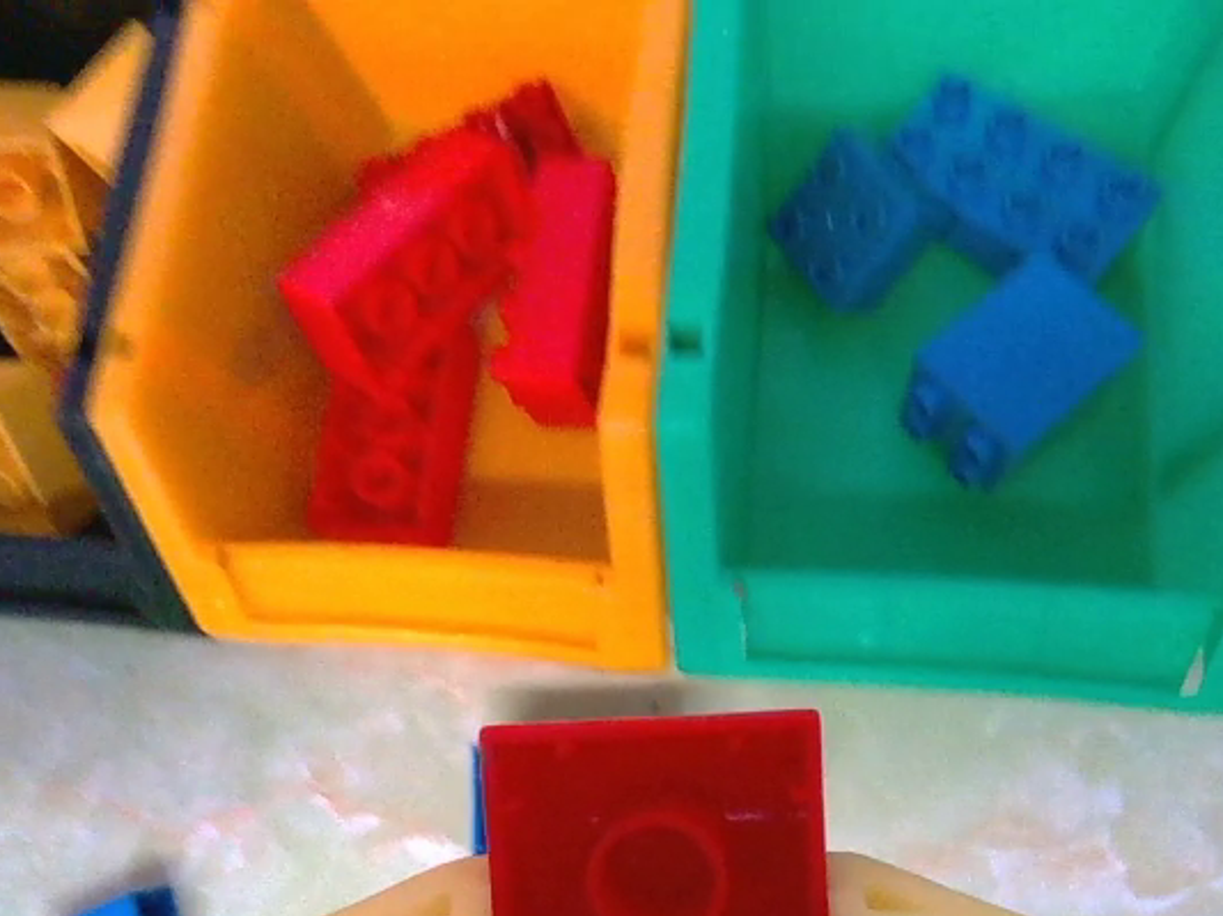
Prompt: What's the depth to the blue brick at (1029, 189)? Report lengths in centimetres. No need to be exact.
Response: 21 centimetres.

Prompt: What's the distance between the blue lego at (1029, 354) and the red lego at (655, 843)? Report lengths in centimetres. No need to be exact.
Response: 16 centimetres.

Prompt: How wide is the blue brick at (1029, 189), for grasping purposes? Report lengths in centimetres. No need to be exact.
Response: 4 centimetres.

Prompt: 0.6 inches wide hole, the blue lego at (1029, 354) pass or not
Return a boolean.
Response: False

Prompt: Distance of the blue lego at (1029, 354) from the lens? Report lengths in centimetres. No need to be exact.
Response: 20 centimetres.

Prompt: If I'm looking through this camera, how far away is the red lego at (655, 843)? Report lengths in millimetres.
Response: 76 millimetres.

